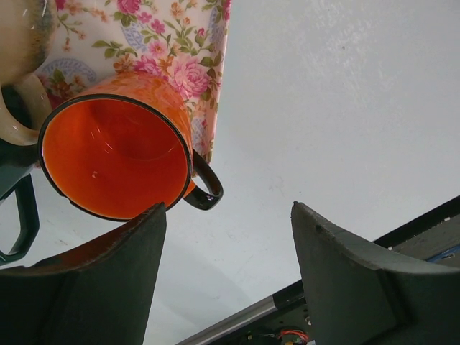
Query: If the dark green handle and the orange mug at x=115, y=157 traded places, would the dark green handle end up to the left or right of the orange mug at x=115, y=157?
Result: Right.
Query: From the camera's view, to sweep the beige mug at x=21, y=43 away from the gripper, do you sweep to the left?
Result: Yes.
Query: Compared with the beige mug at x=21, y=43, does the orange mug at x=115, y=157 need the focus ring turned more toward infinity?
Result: Yes.
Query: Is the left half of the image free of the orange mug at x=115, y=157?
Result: No.
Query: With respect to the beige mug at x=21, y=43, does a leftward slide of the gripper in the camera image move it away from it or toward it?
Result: Toward it.
